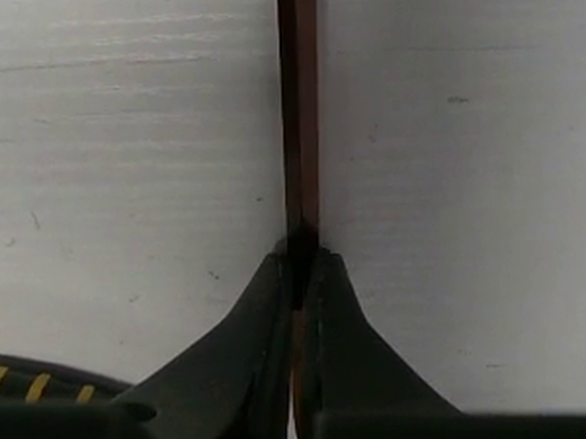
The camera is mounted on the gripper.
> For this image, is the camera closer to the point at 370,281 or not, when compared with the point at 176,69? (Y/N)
N
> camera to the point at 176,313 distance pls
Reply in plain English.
Roughly 0.158 metres from the viewpoint.
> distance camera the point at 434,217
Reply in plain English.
Depth: 0.141 metres.
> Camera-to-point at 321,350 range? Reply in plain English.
The depth is 0.097 metres.
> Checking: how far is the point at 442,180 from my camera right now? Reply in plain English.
The camera is 0.136 metres from the point at 442,180.
